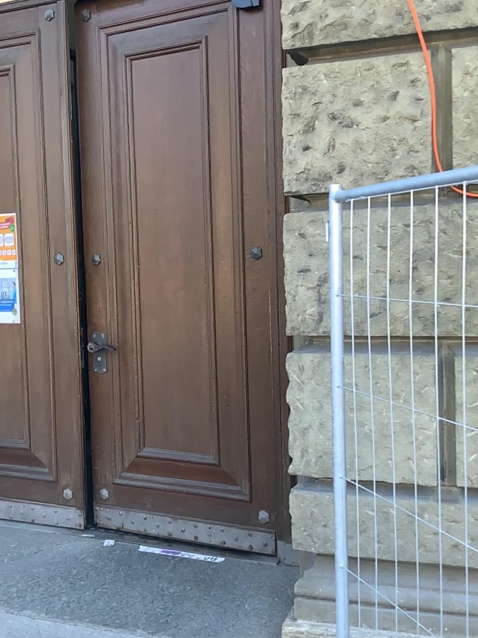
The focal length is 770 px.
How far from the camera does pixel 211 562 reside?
367 centimetres

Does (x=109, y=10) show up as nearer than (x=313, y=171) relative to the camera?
No

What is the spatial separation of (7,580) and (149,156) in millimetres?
2126

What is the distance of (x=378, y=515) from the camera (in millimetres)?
2760

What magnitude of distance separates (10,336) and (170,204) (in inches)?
47.8

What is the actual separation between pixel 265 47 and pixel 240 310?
1.24 metres

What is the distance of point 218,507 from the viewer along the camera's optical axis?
153 inches

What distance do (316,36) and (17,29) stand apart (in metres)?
2.12

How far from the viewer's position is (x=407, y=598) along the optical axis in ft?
8.89

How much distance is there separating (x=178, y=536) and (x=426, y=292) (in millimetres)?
2018

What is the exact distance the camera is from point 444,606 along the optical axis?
2.70m

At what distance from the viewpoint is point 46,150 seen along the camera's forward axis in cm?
405

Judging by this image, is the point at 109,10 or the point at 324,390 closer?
the point at 324,390

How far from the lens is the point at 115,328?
4.07 metres

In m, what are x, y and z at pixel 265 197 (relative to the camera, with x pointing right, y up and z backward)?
(0.12, 0.57, -3.61)

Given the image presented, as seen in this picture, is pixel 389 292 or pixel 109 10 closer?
pixel 389 292

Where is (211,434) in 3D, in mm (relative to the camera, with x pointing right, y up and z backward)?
(-140, -574, -3868)

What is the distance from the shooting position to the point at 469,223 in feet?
7.66

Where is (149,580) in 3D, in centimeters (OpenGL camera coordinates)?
(-40, -117, -348)

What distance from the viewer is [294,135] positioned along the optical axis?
2.70 m

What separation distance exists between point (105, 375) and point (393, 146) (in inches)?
83.5
